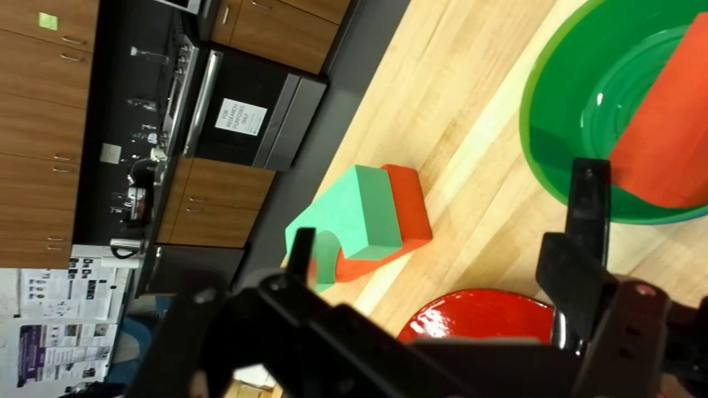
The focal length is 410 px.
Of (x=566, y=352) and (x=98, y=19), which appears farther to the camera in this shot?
(x=98, y=19)

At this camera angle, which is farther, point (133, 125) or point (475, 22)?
point (133, 125)

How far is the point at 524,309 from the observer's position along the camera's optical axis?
262mm

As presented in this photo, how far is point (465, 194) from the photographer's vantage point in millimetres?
343

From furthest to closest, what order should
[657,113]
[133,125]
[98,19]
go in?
1. [133,125]
2. [98,19]
3. [657,113]

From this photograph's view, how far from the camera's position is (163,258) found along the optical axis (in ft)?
11.342

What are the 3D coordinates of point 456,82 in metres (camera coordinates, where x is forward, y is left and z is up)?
(0.367, -0.092, 0.106)

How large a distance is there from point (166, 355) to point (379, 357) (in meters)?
0.044

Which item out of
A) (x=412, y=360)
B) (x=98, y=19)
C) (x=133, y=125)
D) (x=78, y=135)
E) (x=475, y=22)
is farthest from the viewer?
(x=133, y=125)

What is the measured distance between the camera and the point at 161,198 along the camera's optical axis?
299.1 cm

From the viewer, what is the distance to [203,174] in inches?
116.97

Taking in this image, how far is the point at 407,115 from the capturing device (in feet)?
1.378

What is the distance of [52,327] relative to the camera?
4167mm

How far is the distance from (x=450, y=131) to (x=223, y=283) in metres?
3.937

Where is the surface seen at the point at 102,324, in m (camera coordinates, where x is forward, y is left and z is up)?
(4.359, 2.711, -1.346)

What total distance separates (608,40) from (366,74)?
2218 millimetres

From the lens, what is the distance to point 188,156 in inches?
107.52

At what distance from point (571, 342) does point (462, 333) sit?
12.4 centimetres

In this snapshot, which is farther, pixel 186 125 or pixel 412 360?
pixel 186 125

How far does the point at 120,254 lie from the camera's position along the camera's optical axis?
3.490 metres

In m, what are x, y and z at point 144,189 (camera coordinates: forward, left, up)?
(3.195, 1.656, 0.073)

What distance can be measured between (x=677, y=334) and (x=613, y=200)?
105 mm

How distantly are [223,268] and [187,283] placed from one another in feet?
1.155
